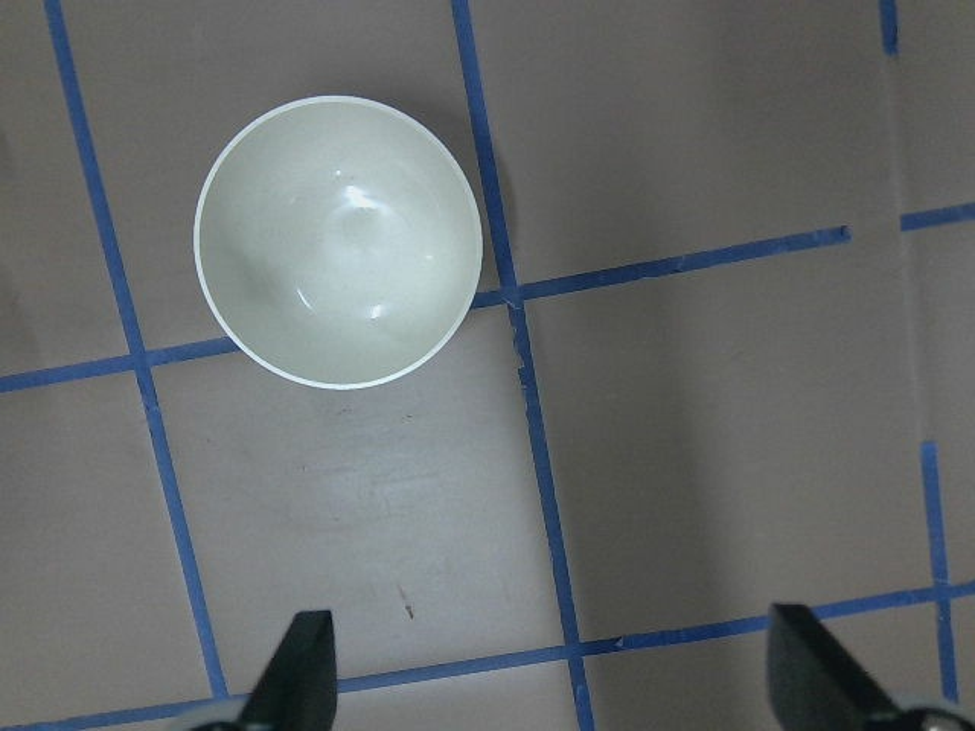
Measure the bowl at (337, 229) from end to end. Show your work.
Real span ≈ 15.1 cm
Endpoints: (338, 96), (338, 387)
Apparent span = 387 - 96 = 291 px
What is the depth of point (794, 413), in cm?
44.3
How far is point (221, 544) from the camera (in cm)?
46.6
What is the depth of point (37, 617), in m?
0.477
